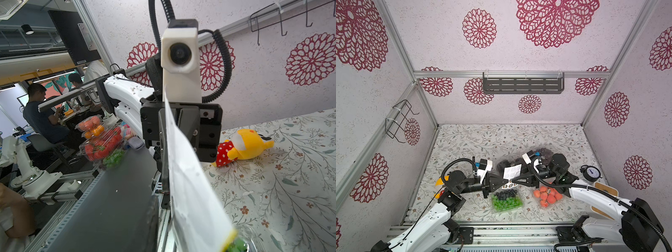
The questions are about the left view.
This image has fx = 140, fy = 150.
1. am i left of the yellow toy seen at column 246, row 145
yes
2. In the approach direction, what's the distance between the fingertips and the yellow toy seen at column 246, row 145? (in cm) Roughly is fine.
29 cm in the pointing direction.
